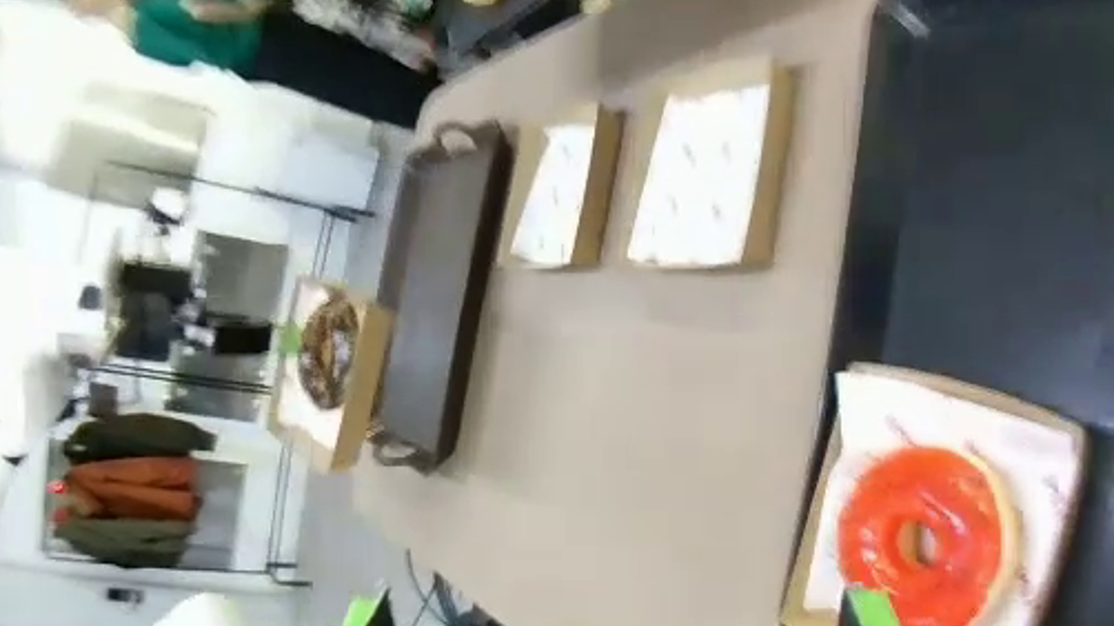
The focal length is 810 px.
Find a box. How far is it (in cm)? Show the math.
Pixel: (549, 185)
Edges: (549, 267), (573, 111)
Apparent span = √((573 - 549)² + (267 - 111)²) = 158 px
True span ≈ 14.6 cm
Distance from the camera = focal length × true span / apparent span = 810 × 14.6 / 158 = 74.8 cm
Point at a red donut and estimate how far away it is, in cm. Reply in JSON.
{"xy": [944, 580], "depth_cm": 32.9}
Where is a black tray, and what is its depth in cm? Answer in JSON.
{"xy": [1077, 218], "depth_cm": 32.7}
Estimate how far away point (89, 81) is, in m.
3.133
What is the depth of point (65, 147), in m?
3.108
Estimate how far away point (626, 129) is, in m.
0.656
